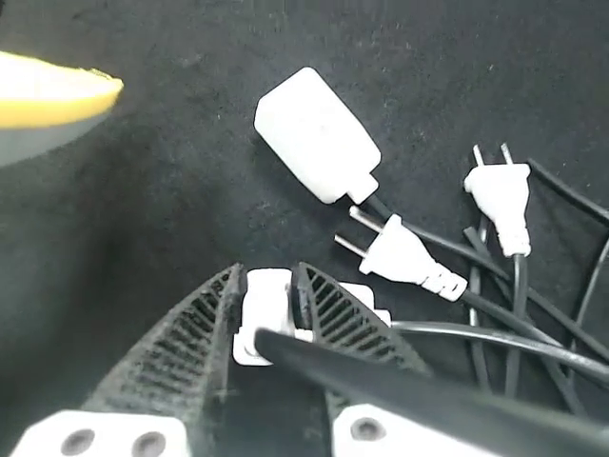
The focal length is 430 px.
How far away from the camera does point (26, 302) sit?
16.2 cm

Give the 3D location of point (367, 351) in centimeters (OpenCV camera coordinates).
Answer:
(1.5, 2.9, 9.6)

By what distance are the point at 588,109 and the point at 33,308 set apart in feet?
0.845

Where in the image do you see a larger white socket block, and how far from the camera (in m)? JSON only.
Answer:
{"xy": [316, 134], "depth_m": 0.171}

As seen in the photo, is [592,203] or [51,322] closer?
[51,322]

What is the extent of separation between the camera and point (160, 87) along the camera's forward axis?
0.632 feet

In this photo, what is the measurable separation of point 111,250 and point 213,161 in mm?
54

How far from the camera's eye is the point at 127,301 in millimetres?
165

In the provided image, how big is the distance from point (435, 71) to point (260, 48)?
0.084 meters

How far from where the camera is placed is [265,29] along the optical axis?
206mm

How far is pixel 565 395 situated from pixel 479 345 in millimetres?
39

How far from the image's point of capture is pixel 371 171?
7.46 inches

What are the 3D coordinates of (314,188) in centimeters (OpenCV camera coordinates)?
(0.6, -1.4, 17.8)

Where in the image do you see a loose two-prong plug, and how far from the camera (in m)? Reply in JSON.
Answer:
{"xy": [400, 253], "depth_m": 0.165}

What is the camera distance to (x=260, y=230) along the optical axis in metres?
0.178

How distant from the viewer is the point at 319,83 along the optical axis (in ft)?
0.572

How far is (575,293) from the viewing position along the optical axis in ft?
0.597

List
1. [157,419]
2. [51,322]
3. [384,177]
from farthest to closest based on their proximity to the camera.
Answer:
1. [384,177]
2. [51,322]
3. [157,419]

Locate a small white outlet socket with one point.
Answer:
[263, 303]

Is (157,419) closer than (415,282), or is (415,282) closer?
(157,419)
